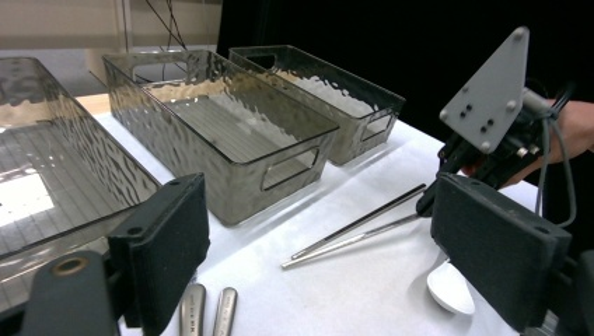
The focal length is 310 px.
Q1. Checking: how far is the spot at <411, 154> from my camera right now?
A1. Looks like 500 millimeters.

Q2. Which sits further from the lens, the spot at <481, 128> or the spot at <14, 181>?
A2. The spot at <14, 181> is further away.

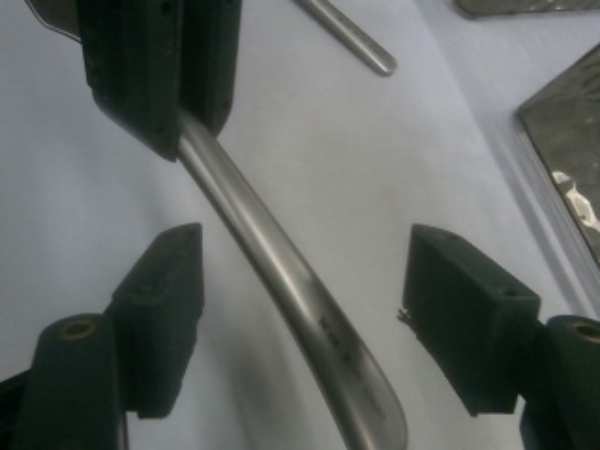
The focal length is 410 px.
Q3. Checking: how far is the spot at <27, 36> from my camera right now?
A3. Looks like 151 millimeters.

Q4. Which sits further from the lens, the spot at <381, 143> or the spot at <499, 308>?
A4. The spot at <381, 143> is further away.

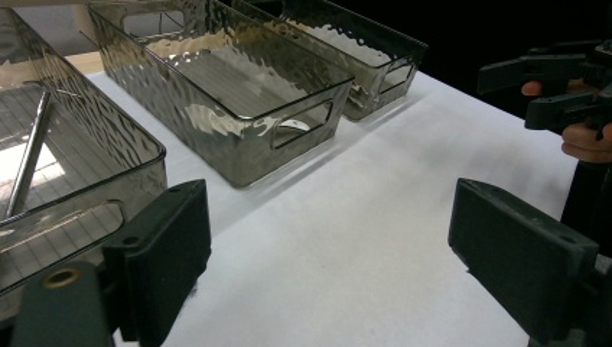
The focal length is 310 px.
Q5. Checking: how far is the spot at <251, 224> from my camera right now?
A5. Looks like 258 millimeters.

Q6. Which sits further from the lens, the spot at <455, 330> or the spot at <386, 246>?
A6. The spot at <386, 246> is further away.

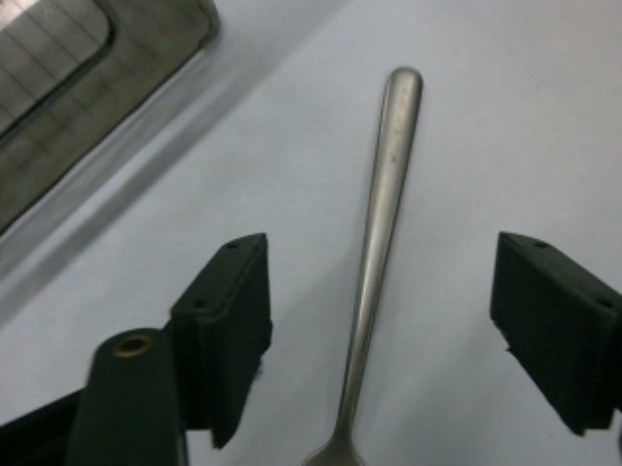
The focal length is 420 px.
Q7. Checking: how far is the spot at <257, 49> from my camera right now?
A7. Looks like 161 millimeters.

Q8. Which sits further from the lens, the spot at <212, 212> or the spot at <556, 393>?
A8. The spot at <212, 212> is further away.

